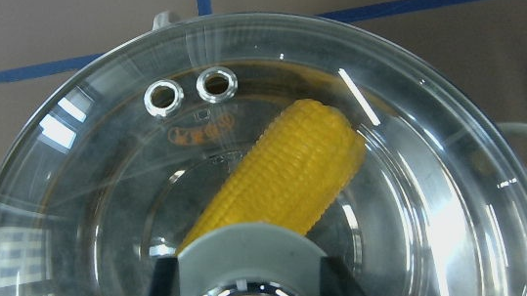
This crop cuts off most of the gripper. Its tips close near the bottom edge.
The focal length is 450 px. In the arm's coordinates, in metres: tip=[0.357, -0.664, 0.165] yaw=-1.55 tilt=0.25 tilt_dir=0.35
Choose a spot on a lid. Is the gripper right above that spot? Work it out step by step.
Lid: pixel (107, 178)
Going straight down, the gripper lands at: (250, 281)
Offset right in the picture ≈ -0.076 m
Offset up in the picture ≈ 0.038 m
Picture right, in the arm's axes = (cos(yaw), sin(yaw)) = (cos(-1.55), sin(-1.55)) = (0.021, -1.000)
Picture up, in the arm's axes = (-sin(yaw), cos(yaw)) = (1.000, 0.021)
Move = offset right * picture right + offset up * picture up = -0.076 * (0.021, -1.000) + 0.038 * (1.000, 0.021) = (0.036, 0.077) m
Target = tip + move = (0.357, -0.664) + (0.036, 0.077) = (0.393, -0.587) m
Length of the move = sqrt(0.036^2 + 0.077^2) = 0.085 m
Lined up (within 0.02 m)? 0.085 >= 0.02, so no
